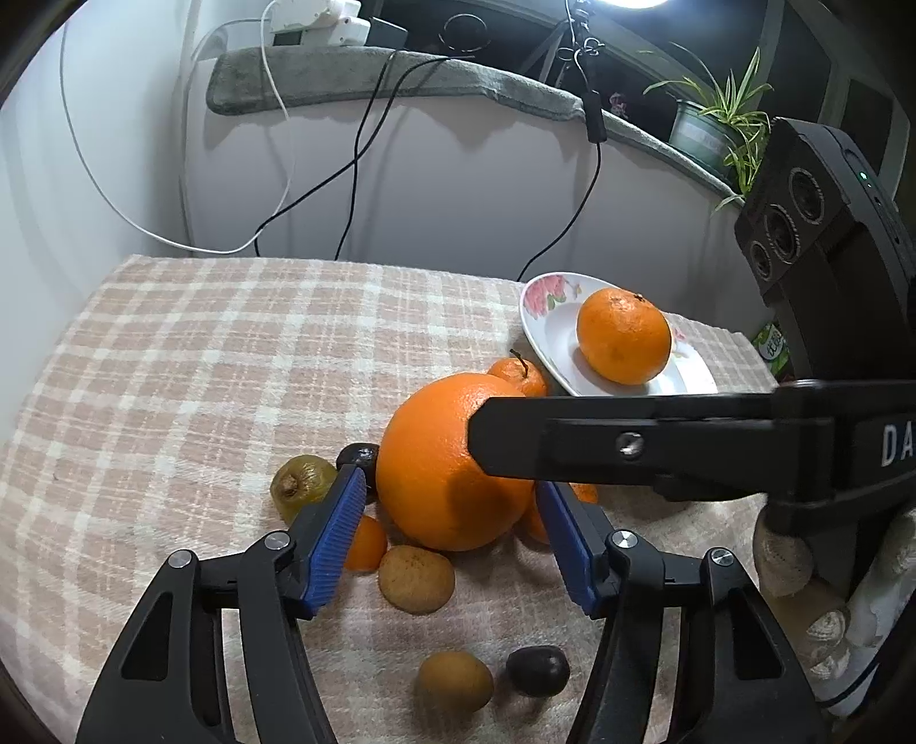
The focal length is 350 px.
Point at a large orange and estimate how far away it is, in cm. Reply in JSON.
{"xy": [437, 494], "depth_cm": 10.9}
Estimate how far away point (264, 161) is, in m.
0.31
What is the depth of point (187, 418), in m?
0.15
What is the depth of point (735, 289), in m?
0.54
